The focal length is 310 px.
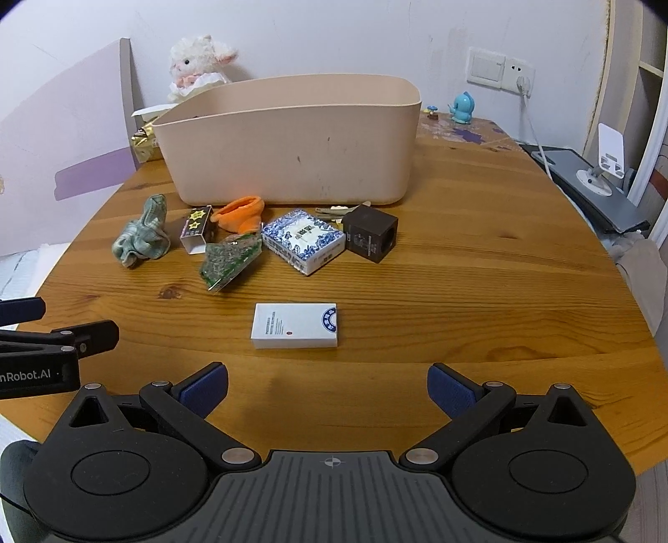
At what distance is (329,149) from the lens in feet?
0.865

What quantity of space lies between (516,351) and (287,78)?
43.9 cm

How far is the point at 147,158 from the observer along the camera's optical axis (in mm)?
485

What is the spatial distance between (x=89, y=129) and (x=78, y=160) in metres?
0.103

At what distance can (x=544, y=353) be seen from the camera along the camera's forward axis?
198 mm

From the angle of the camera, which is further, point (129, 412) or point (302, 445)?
point (302, 445)

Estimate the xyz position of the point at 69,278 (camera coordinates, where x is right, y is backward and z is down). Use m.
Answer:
(-0.321, -0.284, -0.019)

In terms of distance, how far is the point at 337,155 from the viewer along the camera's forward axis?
268 millimetres

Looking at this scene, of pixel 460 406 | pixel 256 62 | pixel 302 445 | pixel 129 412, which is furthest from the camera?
pixel 256 62

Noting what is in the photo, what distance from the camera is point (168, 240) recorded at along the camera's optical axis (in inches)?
11.33

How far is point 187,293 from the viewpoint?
0.256 meters

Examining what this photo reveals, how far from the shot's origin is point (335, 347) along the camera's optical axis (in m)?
0.215

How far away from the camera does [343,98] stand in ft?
1.267

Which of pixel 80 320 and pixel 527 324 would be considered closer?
pixel 527 324

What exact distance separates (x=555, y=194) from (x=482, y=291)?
0.279 metres

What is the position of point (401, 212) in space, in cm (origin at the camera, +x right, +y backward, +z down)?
(7.5, -31.9, -8.6)

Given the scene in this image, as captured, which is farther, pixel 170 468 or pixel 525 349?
pixel 525 349

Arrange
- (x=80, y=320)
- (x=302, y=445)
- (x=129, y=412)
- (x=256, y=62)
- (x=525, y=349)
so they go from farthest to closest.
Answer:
(x=256, y=62)
(x=80, y=320)
(x=525, y=349)
(x=302, y=445)
(x=129, y=412)

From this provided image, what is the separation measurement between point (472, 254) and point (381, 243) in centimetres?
9.4

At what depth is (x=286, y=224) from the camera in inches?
10.76

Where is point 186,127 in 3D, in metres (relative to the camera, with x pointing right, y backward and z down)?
(-0.140, -0.249, -0.161)

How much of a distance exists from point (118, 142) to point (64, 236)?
446mm

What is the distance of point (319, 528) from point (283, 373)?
0.548ft
